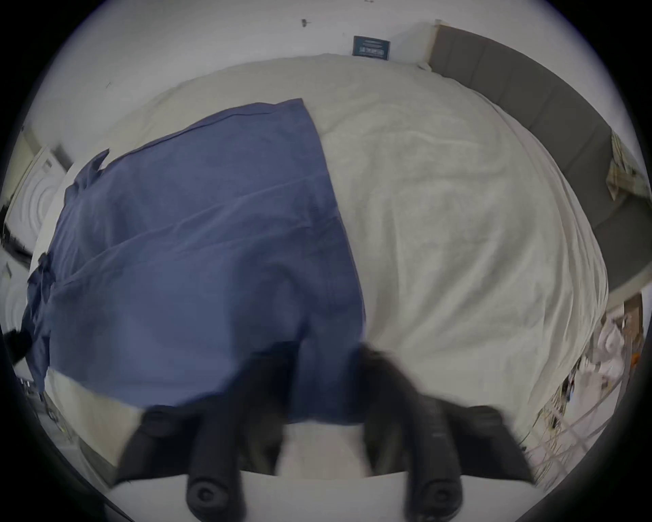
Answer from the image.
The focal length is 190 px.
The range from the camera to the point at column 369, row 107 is 22.0 cm.
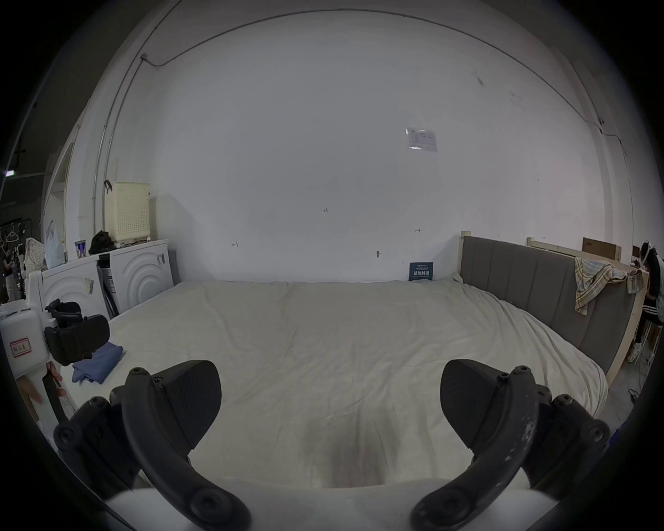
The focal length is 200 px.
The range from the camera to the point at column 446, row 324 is 63.6 cm.
